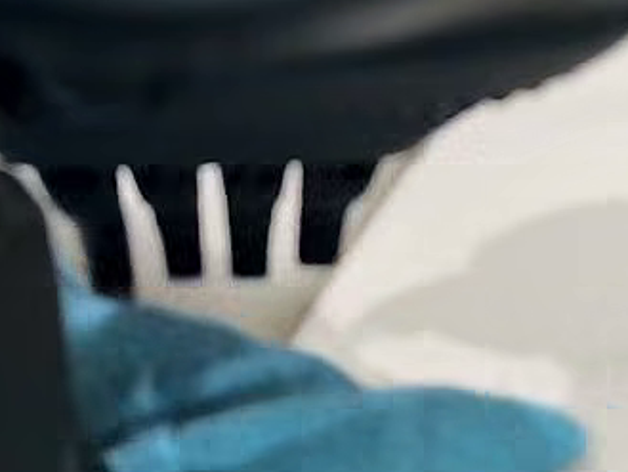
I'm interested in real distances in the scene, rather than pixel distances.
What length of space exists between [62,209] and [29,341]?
22mm

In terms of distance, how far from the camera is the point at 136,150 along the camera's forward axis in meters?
0.069

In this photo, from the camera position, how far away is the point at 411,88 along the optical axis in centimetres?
6.5

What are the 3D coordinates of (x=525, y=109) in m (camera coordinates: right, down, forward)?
(0.094, -0.056, 0.280)

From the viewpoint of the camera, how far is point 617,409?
0.586ft

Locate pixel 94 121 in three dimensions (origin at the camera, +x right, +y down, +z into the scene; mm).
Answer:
(-25, -13, 63)

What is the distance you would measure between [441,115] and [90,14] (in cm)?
4.1

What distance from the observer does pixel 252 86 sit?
0.061 meters

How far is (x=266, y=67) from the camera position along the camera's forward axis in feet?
0.192

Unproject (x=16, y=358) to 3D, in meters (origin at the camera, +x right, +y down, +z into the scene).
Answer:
(-0.042, 0.017, 0.075)

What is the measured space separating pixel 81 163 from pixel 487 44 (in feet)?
0.158

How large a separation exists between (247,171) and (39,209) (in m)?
0.031

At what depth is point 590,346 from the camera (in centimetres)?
19.5

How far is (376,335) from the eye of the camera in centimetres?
27.0

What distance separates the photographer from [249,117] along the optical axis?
66 millimetres

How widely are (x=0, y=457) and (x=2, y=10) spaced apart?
59 mm

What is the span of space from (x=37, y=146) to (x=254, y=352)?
0.274ft

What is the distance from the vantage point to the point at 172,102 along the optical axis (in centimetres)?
6.1
